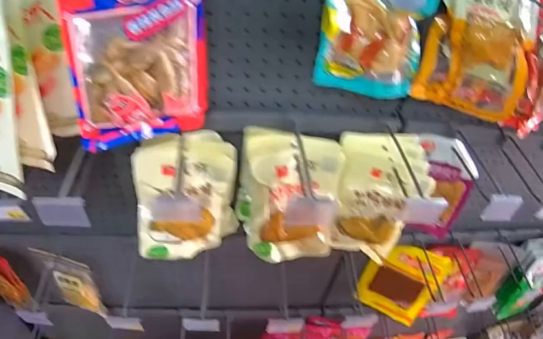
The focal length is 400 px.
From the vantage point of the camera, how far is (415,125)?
66.6cm

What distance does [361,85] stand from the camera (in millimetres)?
555

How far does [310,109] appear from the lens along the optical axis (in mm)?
627

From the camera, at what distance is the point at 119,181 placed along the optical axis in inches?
27.31

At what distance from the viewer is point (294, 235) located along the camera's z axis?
649 millimetres

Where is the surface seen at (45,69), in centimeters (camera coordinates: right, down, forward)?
(-25.6, -12.7, 40.1)

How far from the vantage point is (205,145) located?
57.0cm

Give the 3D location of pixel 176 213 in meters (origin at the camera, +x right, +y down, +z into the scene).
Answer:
(-0.148, 0.068, 0.604)

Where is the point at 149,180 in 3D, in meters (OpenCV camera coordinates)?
(-0.175, 0.015, 0.554)

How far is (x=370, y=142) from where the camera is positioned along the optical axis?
61.7 centimetres

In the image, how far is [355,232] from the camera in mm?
684

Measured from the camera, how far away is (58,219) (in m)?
0.424
